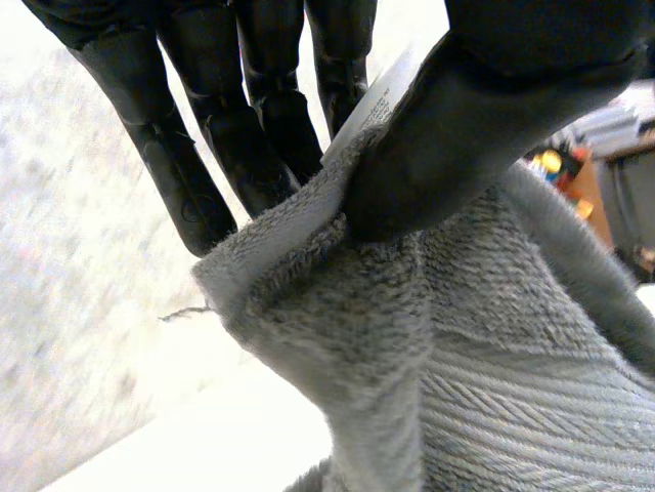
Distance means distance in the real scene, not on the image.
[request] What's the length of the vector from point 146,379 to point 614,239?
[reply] 167.6cm
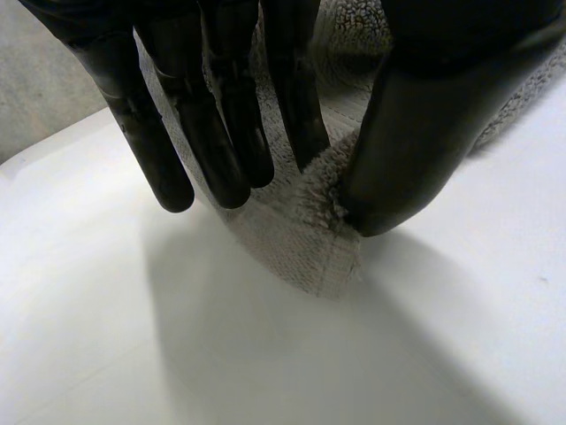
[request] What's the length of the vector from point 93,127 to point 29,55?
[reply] 14.6cm
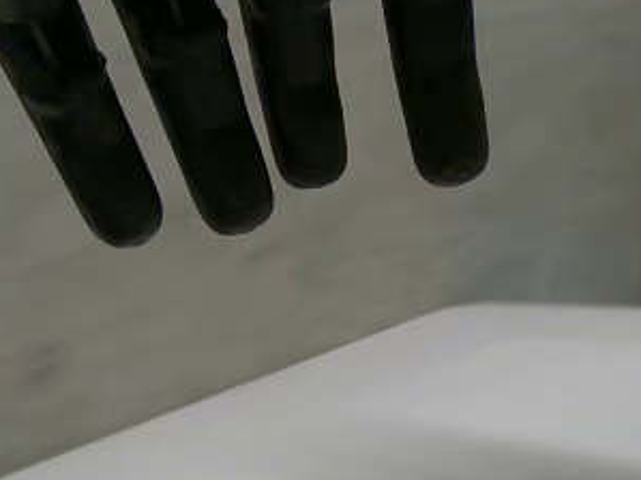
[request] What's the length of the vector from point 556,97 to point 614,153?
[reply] 14.0cm
